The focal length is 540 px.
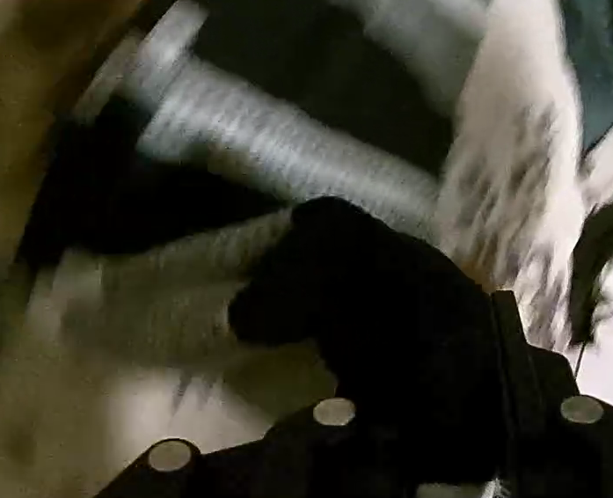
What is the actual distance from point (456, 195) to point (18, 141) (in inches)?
11.56

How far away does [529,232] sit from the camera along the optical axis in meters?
0.501

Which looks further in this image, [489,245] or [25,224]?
[489,245]

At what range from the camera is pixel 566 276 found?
24.67 inches

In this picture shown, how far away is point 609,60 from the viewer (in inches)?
21.75

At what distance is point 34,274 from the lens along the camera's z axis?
0.582ft

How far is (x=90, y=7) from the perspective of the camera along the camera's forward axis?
0.175m

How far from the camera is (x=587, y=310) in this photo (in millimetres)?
711

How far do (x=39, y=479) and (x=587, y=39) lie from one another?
0.642 metres

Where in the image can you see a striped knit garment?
(360,289)

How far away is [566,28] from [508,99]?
0.628ft

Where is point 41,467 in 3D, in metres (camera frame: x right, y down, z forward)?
(-0.108, 0.086, 0.180)

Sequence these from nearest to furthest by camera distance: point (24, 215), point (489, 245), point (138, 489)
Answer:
point (138, 489) → point (24, 215) → point (489, 245)

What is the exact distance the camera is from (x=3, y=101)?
158mm

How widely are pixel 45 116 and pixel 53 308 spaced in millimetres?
67

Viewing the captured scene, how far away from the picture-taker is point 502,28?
394 mm

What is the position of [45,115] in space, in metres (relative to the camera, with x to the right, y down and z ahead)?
(-0.095, -0.042, 0.172)
